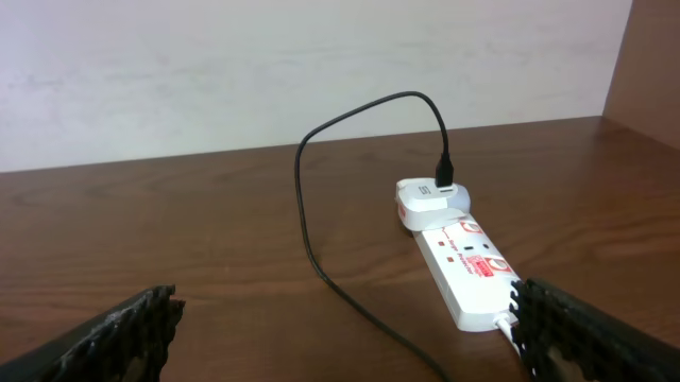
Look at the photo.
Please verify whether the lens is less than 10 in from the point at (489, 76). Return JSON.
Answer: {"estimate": false}
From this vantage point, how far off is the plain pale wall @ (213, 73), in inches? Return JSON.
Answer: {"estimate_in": 21.6}
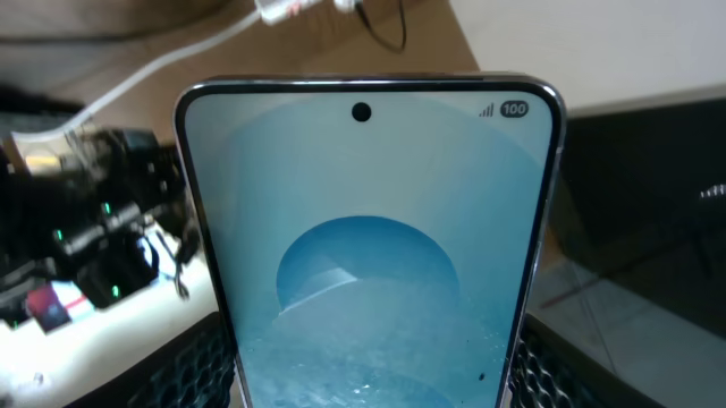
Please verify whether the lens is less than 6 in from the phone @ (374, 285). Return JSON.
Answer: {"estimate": true}
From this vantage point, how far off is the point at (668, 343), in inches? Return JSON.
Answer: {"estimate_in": 48.4}
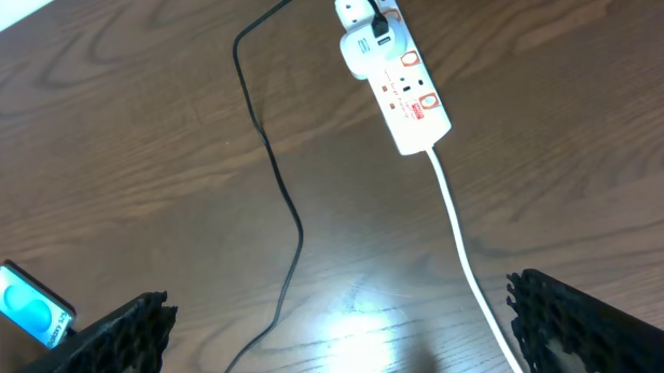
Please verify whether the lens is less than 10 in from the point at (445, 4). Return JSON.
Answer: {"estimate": false}
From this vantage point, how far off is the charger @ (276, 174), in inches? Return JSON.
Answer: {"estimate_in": 17.8}
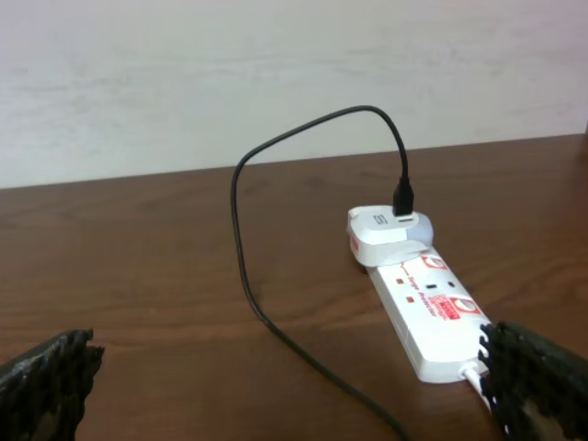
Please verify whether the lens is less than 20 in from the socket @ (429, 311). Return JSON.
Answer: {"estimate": true}
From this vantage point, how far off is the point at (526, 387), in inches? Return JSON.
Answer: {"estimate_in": 3.0}
